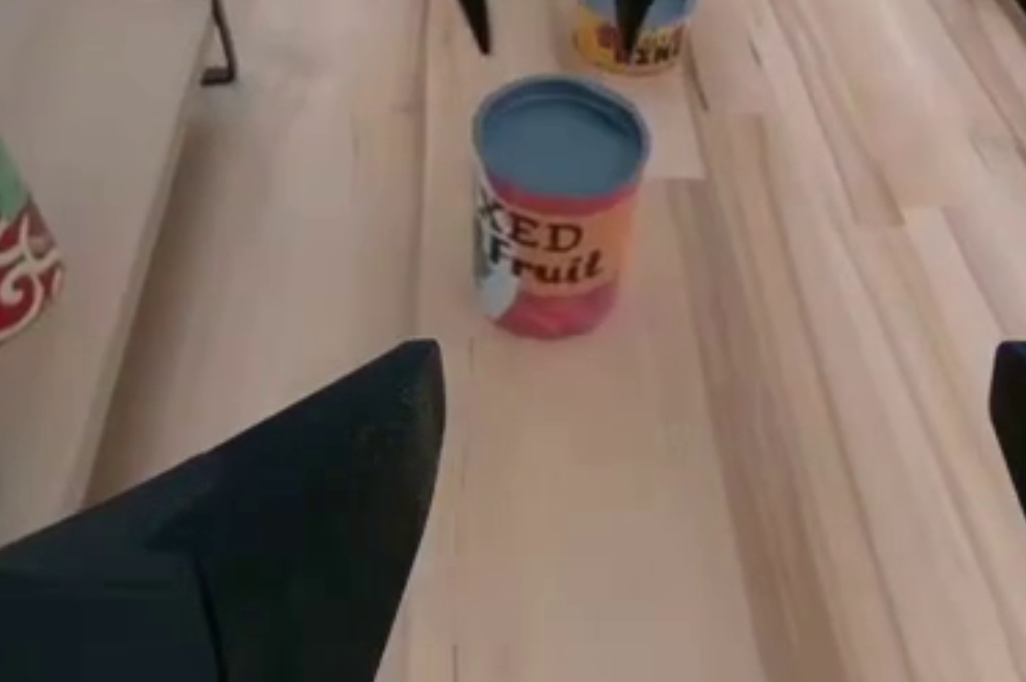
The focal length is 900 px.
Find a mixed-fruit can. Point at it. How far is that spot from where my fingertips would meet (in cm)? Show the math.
Where the fingertips would meet: pixel (736, 375), depth: about 10.9 cm
Mixed-fruit can: pixel (559, 207), depth: about 31.1 cm
Forward = object depth - fingertip depth = 31.1 - 10.9 = 20.2 cm
Right of the fingertips: about -4.1 cm
Down from the fingertips: about -2.3 cm
Distance = sqrt(forward^2 + right^2 + down^2) = sqrt(20.2^2 + (-4.1)^2 + (-2.3)^2) = 20.7 cm
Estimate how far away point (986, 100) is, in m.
0.53
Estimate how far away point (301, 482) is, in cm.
6.9
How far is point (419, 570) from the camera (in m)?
0.29
